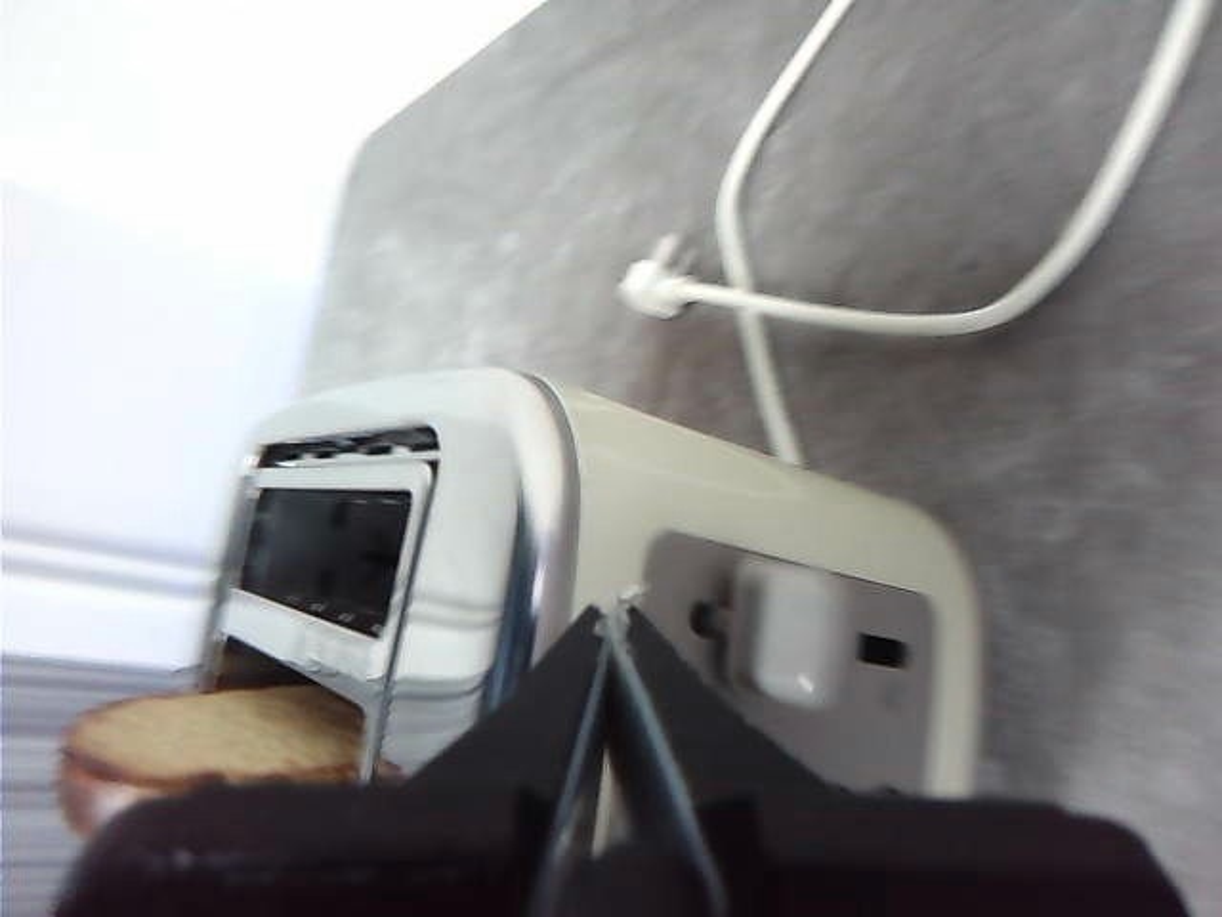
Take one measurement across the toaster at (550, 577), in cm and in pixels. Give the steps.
Real size ≈ 26.1 cm
Edges: (220, 570), (971, 587)
Size in pixels = √((971 - 220)² + (587 - 570)²) = 751 px
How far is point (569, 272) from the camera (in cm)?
54.3
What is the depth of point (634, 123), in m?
0.519
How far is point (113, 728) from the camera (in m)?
0.243
